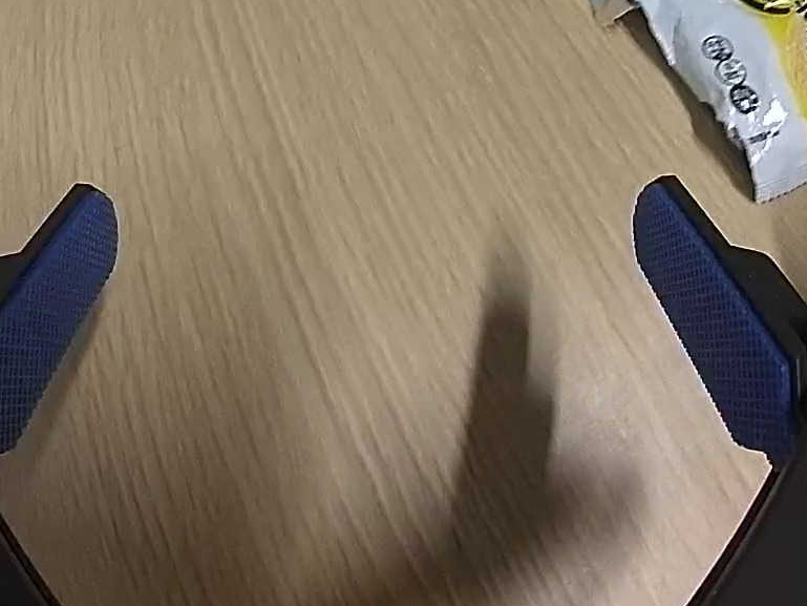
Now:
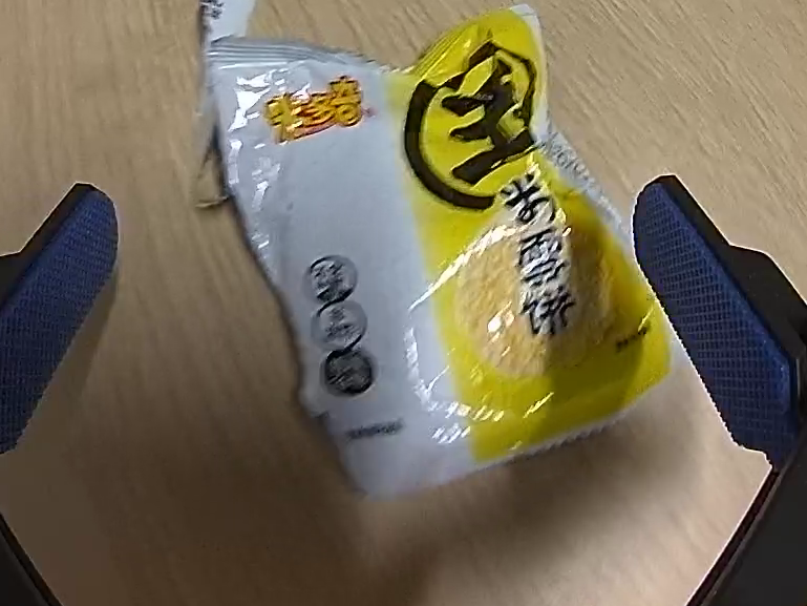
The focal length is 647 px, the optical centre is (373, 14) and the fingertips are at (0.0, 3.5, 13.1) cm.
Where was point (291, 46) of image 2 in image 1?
out of view
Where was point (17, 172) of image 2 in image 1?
[447, 8]
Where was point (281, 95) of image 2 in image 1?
out of view
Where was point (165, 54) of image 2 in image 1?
out of view
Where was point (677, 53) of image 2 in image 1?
out of view
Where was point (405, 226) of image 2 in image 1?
[748, 22]
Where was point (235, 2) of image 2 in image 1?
out of view
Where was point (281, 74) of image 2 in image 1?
out of view
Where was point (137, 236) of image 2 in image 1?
[566, 49]
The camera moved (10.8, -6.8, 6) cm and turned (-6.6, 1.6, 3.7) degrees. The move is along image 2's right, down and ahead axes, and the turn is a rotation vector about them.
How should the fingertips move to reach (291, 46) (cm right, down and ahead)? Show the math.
Same point in image 1: out of view, so can't triangulate
Depth ~ 15.0 cm
Right of the camera = (x - centre x) * depth / focal length = (291 - 373) * 15.0 / 647 = -1.9 cm
Down from the camera = (y - centre y) * depth / focal length = (46 - 14) * 15.0 / 647 = 0.7 cm
From the fingertips = (right, down, depth) - fingertips = (-1.9, 0.7, 15.0) - (0.0, 3.5, 13.1) = (-1.9, -2.8, 1.9) cm
Between the fingers? no
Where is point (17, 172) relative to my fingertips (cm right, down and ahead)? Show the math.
Same point in image 1: (447, 8)
Lens distortion: too large to triangulate
Depth ~ 14.5 cm
Right of the camera ~ -9.2 cm
Down from the camera ~ 4.1 cm
From the fingertips = (right, down, depth) - fingertips = (-9.2, 4.1, 14.5) - (0.0, 3.5, 13.1) = (-9.2, 0.6, 1.4) cm
Between the fingers? no
